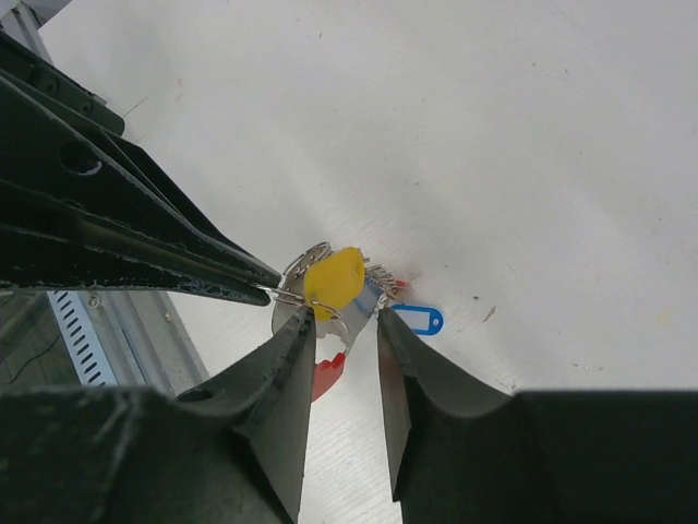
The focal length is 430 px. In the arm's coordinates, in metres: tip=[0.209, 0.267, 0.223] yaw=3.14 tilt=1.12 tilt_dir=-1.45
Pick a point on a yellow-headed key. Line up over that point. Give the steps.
Yellow-headed key: pixel (333, 283)
Going straight down, the gripper lands at: (414, 341)
Offset right in the image ~ -0.009 m
Offset up in the image ~ 0.014 m
Image right, in the arm's axes = (cos(yaw), sin(yaw)) = (cos(3.14), sin(3.14)) = (-1.000, 0.002)
Image up, in the arm's axes = (-sin(yaw), cos(yaw)) = (-0.002, -1.000)
Move = offset right * image right + offset up * image up = -0.009 * (-1.000, 0.002) + 0.014 * (-0.002, -1.000) = (0.009, -0.014) m
Goal = tip + move = (0.209, 0.267) + (0.009, -0.014) = (0.218, 0.253) m
Distance to move = sqrt(0.009**2 + (-0.014)**2) = 0.017 m
Lined up to begin with (within 0.02 m)? 0.017 < 0.02, so yes
